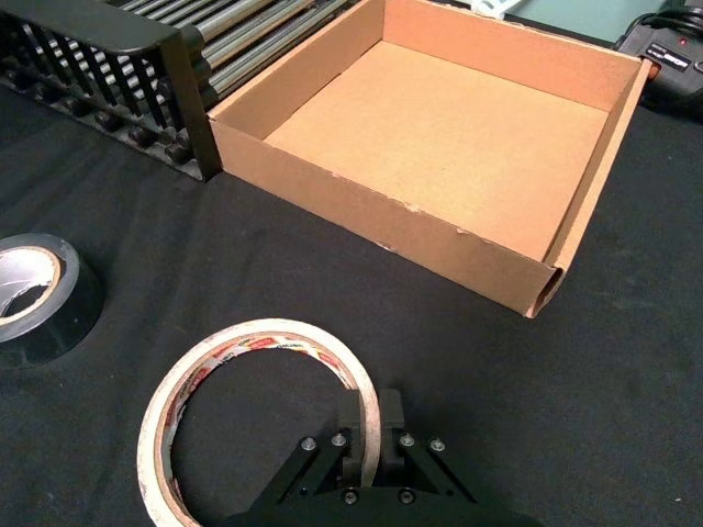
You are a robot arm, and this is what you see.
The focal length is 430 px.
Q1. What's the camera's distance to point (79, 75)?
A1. 27 cm

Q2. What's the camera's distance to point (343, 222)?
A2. 23 cm

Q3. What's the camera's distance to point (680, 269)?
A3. 22 cm

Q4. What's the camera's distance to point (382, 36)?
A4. 36 cm

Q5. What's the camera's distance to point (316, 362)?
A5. 19 cm

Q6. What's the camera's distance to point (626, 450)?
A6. 17 cm

